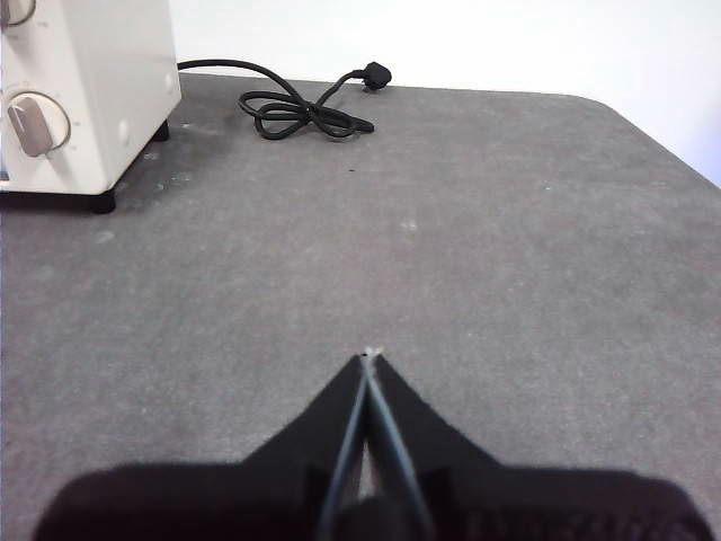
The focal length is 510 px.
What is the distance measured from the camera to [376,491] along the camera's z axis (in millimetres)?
110

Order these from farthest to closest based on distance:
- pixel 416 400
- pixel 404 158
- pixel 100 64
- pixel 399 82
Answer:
1. pixel 399 82
2. pixel 404 158
3. pixel 100 64
4. pixel 416 400

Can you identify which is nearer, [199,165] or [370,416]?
[370,416]

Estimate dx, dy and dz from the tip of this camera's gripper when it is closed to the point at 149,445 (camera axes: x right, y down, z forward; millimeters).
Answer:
(-100, 54, 97)

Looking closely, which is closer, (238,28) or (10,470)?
(10,470)

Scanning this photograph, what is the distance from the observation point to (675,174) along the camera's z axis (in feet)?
1.766

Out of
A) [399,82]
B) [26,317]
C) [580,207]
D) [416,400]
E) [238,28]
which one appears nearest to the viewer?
[416,400]

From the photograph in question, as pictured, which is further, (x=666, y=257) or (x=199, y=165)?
(x=199, y=165)

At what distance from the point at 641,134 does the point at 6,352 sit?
0.683m

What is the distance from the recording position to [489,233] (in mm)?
410

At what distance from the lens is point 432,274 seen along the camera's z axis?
35.8cm

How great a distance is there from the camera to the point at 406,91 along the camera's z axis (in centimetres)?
70.7

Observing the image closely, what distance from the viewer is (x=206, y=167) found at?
1.534ft

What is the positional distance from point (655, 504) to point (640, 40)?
2.586 ft

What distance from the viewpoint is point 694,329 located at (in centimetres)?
33.1

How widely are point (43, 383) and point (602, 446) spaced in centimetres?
27.9

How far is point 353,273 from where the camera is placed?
1.155 feet

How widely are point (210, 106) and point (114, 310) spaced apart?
1.210 ft

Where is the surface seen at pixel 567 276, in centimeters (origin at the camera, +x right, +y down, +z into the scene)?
(14.4, 0.6, 37.0)

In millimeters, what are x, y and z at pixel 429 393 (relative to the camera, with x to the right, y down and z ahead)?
(32, 66, 269)

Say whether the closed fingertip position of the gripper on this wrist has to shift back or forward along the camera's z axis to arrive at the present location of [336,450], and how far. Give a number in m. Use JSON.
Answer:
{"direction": "back", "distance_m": 0.052}

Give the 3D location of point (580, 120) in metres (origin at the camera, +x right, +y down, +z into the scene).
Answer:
(0.275, -0.194, 0.666)

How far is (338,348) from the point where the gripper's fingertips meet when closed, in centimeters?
15.9

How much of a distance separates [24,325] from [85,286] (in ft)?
0.134

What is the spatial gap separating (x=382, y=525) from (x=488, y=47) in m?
0.706

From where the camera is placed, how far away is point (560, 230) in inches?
16.69

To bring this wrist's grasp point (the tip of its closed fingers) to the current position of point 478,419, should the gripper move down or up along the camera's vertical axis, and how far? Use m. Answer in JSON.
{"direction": "down", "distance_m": 0.051}
